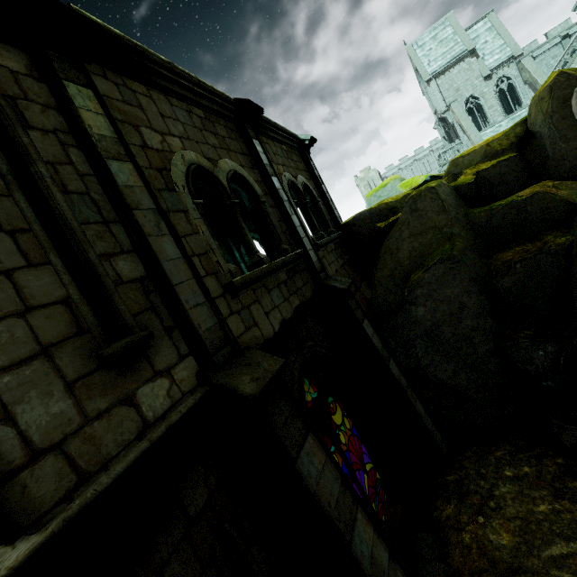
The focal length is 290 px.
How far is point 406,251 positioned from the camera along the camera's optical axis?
770 centimetres

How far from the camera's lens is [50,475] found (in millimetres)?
1857

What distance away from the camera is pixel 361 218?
30.3 feet

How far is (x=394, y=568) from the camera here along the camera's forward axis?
351 cm

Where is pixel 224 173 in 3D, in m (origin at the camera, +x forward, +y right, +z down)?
(4.93, -1.09, -1.96)

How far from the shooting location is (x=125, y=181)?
10.3 feet

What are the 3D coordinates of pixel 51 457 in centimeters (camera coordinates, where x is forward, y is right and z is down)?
(189, -155, 111)

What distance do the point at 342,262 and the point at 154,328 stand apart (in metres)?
6.73

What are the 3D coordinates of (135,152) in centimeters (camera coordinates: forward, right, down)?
(339, -180, -159)

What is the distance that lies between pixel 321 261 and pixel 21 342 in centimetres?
550

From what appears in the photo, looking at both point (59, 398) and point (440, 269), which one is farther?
point (440, 269)

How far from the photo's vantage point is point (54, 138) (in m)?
2.77

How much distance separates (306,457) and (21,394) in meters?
2.67

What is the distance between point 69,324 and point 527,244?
8282mm

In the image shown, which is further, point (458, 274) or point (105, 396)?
point (458, 274)

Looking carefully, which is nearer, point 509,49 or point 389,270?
point 389,270

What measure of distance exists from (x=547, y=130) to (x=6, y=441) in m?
11.5

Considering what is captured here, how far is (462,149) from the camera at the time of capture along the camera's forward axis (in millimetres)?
37969

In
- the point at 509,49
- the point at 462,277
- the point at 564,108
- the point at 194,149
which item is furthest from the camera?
the point at 509,49

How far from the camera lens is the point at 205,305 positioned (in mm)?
3416

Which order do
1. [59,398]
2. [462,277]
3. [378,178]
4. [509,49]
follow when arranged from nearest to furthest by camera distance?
[59,398], [462,277], [509,49], [378,178]

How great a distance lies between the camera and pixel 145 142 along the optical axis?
11.8ft

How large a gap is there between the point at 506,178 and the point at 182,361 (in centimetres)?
989
